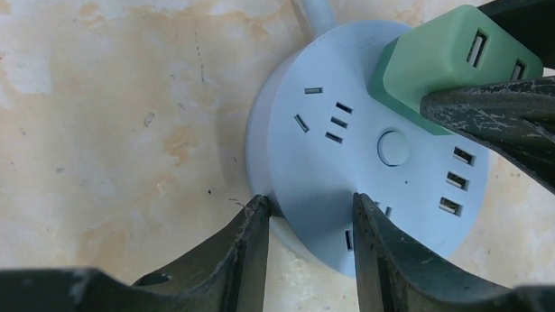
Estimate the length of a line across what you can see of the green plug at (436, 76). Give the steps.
Physical size ≈ 4.8 cm
Opposite edges: (388, 107), (507, 33)
Size in the image = √((507 − 388)² + (107 − 33)²) = 140 px
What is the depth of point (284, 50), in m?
0.174
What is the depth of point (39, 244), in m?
0.132
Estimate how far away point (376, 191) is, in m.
0.153
